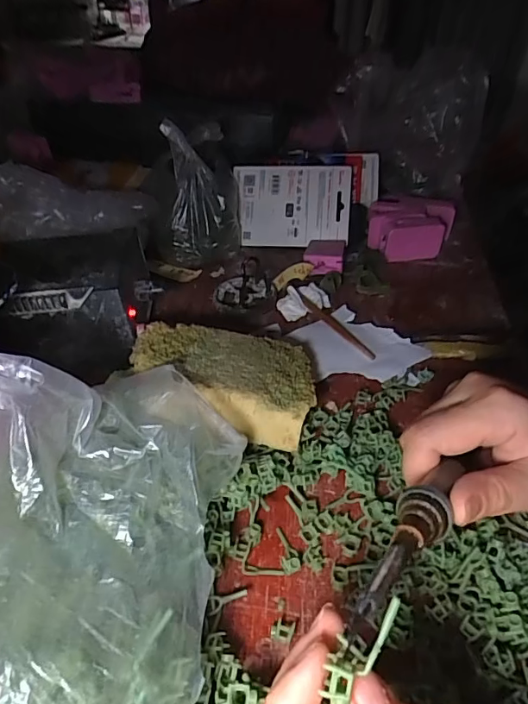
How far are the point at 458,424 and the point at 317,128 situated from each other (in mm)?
655

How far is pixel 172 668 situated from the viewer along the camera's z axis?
21.3cm

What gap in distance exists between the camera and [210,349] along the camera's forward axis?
383mm

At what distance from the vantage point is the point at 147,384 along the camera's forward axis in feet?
1.045

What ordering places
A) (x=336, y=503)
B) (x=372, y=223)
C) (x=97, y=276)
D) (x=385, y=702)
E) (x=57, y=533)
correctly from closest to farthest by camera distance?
1. (x=385, y=702)
2. (x=57, y=533)
3. (x=336, y=503)
4. (x=97, y=276)
5. (x=372, y=223)

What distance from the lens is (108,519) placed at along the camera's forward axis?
251mm

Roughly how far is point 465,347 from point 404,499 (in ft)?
0.995

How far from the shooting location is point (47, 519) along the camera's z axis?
0.774ft

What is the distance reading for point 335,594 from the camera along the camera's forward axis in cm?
29.7

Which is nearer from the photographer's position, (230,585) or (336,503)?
(230,585)

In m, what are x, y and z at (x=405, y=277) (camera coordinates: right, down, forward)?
(0.175, -0.093, 0.597)

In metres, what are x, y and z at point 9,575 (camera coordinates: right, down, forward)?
(-0.108, 0.095, 0.204)

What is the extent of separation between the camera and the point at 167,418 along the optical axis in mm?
294

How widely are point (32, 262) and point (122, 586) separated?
312mm

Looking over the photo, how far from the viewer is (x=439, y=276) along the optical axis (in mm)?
605

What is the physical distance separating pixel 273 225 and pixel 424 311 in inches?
9.05

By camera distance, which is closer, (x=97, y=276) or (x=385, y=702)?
(x=385, y=702)

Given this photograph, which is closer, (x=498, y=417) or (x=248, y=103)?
(x=498, y=417)

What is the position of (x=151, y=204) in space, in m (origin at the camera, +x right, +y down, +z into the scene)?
(-0.134, -0.175, 0.574)

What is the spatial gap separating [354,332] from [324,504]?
200 millimetres

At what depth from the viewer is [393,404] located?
0.415 metres

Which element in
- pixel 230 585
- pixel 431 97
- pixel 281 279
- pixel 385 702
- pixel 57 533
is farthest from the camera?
pixel 431 97

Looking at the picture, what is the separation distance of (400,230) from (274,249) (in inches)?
6.37
